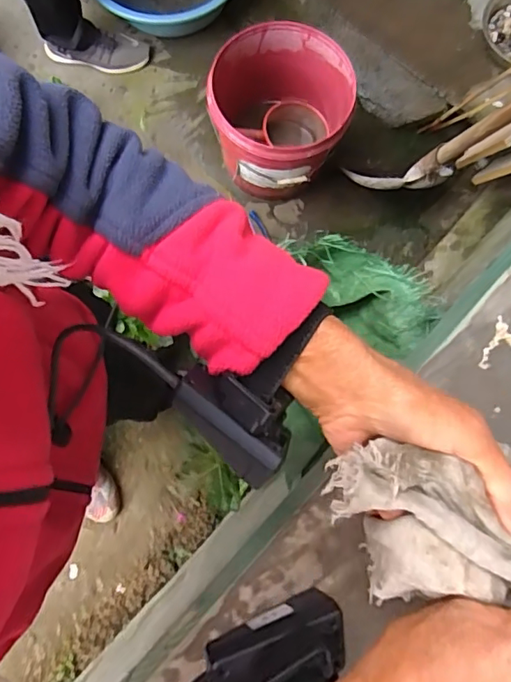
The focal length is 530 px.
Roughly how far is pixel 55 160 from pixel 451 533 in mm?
268

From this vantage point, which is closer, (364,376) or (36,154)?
(36,154)

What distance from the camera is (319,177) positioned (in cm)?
129.2

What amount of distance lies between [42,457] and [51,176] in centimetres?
15.1

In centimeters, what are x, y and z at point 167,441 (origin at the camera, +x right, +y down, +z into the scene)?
(-19.8, 19.8, 131.2)

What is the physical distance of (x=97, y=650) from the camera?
1.267 metres

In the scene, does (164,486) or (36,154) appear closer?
(36,154)

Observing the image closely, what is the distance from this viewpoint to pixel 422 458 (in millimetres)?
287

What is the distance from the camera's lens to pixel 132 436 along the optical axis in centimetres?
130.5

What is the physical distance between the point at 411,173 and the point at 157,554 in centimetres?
97.5

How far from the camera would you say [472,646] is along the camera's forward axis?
0.278 metres

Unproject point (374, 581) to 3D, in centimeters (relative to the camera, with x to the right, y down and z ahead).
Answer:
(6.1, 11.3, 30.9)

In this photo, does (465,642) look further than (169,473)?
No

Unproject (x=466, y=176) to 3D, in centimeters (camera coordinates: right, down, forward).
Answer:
(55.0, -43.8, 129.1)

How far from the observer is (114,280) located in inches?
12.21

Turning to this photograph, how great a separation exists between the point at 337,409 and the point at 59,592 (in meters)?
1.181

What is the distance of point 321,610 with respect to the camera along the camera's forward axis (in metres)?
0.314

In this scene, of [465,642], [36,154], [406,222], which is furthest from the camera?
[406,222]

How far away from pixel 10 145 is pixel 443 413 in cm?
24.8

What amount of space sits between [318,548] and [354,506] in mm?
128

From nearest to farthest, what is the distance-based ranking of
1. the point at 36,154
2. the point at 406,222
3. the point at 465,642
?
the point at 36,154 → the point at 465,642 → the point at 406,222

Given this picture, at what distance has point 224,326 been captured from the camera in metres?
0.285

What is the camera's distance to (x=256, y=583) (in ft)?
1.300
